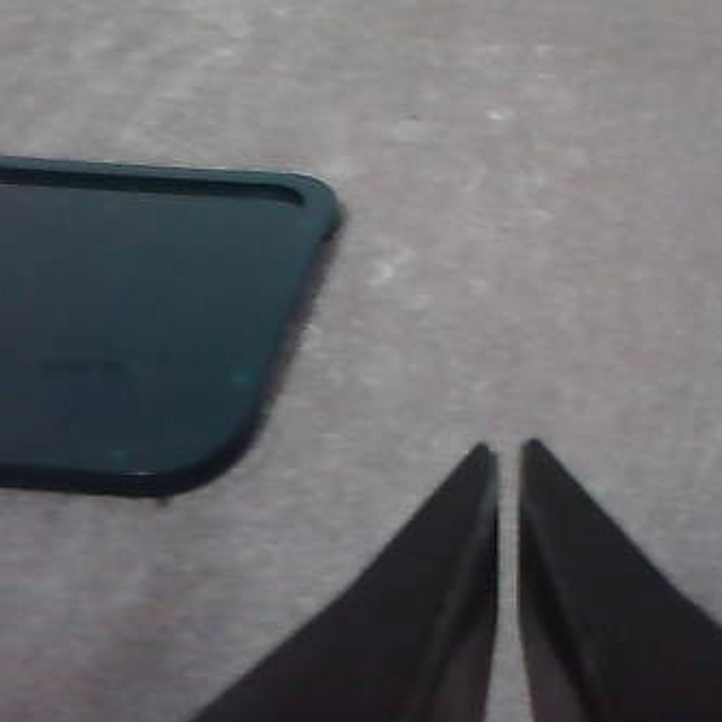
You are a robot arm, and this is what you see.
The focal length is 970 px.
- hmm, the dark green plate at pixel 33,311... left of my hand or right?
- Left.
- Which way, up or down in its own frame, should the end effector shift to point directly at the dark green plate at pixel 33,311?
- Down.
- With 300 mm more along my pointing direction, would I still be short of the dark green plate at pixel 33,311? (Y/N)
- N.
